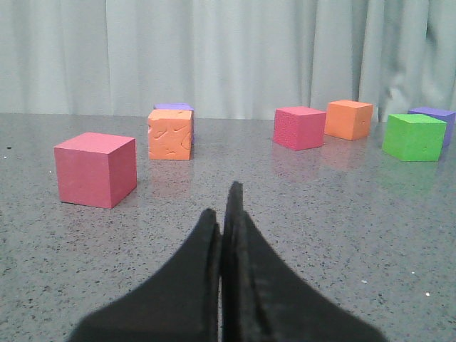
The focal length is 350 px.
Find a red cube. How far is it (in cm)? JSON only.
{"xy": [95, 163], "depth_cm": 35.1}
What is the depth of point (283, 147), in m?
0.593
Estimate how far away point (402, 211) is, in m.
0.379
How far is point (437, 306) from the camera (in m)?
0.245
